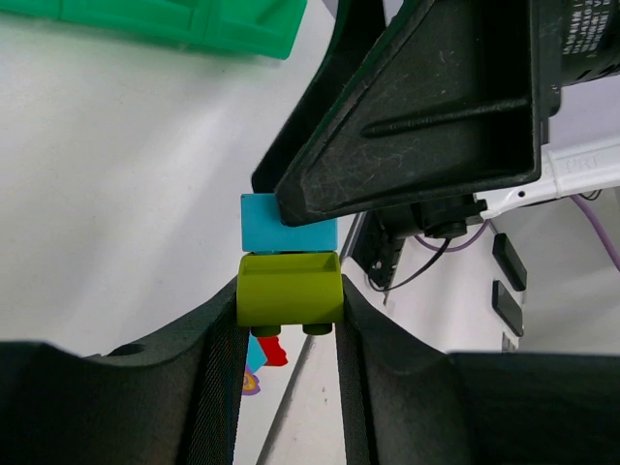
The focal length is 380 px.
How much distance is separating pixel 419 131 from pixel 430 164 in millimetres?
11

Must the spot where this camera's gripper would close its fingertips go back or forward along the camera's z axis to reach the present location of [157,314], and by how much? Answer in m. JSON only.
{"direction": "forward", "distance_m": 0.156}

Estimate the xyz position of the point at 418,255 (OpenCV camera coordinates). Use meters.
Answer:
(0.187, 0.034, 0.642)

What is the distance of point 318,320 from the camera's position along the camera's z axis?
0.367 ft

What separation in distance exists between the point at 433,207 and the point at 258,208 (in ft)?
1.257

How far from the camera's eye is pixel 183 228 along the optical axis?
1.110 ft

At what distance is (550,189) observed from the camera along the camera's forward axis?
16.15 inches

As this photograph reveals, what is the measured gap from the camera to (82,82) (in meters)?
0.301

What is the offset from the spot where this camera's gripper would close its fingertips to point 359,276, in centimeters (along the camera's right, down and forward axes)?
(7.3, 3.7, 34.8)

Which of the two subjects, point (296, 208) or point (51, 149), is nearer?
point (296, 208)

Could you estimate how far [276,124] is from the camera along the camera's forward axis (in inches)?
17.86

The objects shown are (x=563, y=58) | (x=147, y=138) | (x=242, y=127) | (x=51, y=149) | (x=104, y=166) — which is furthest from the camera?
(x=242, y=127)

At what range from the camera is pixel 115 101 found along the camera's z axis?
0.318 metres

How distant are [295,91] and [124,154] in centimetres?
25.5

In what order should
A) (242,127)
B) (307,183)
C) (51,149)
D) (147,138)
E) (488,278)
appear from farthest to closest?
(488,278)
(242,127)
(147,138)
(51,149)
(307,183)

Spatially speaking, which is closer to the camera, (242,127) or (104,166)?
(104,166)

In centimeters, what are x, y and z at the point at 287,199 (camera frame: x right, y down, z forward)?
(-0.6, -1.1, 11.2)

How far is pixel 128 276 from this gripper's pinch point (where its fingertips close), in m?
0.199

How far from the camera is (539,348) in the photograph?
105.5 cm

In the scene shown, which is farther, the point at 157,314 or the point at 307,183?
the point at 157,314

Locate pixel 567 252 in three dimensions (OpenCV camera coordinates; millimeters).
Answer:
(629, 42, 913)

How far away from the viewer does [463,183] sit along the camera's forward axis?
0.378 feet

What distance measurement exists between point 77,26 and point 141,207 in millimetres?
157

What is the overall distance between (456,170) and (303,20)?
1.687 ft

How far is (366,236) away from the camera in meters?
0.518

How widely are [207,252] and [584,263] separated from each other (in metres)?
0.947

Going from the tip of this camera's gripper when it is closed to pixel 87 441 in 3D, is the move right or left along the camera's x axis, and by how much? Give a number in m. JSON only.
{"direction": "left", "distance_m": 0.018}
